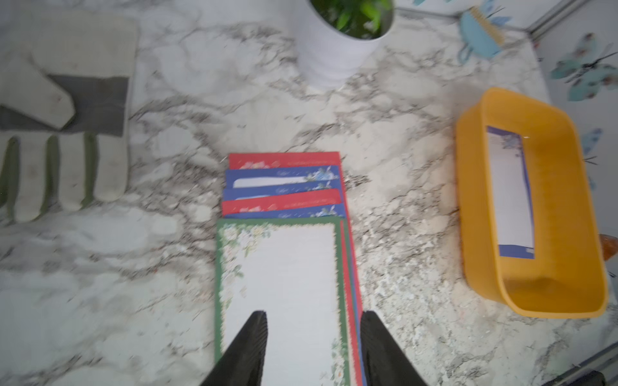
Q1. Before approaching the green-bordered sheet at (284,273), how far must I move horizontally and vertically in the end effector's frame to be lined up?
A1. 0.036 metres to the left, 0.129 metres down

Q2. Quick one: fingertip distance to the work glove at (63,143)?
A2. about 0.341 metres

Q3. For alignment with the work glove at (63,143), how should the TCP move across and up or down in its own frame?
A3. 0.285 metres to the left, 0.027 metres up

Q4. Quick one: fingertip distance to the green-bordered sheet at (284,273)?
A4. about 0.203 metres

